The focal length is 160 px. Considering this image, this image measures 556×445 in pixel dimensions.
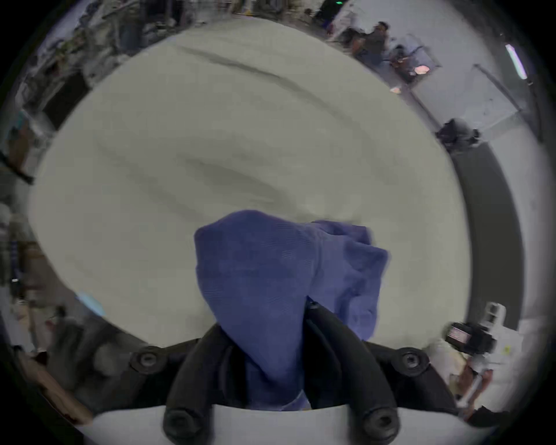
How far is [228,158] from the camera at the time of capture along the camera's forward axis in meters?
0.23

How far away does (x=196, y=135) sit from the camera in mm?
218

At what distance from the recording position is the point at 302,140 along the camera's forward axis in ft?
0.86

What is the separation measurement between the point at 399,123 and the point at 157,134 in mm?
780

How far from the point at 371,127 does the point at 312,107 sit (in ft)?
0.62

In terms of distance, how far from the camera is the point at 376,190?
305mm

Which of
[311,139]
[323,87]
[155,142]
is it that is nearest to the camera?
[155,142]

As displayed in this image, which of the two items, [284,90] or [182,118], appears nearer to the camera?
[182,118]

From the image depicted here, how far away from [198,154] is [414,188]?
1.750 feet

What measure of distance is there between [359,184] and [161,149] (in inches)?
14.08

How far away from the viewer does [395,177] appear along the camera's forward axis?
1.096 feet

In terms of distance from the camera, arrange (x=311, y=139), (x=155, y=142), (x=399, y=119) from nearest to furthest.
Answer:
(x=155, y=142), (x=311, y=139), (x=399, y=119)

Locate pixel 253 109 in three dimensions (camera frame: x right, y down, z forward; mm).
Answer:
(-44, -203, 247)

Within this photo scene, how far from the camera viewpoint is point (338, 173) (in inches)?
11.08

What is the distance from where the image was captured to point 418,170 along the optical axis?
0.41m

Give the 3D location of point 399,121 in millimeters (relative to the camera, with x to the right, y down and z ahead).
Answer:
(498, -418, 470)

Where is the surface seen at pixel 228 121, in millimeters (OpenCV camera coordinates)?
(-82, -170, 234)

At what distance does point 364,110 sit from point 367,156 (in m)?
0.21

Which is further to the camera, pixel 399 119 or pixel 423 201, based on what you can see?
pixel 399 119

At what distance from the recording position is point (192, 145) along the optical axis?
216 mm

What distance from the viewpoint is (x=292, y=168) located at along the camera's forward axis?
10.20 inches

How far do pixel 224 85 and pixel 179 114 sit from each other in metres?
0.11

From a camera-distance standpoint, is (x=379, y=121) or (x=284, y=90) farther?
(x=379, y=121)
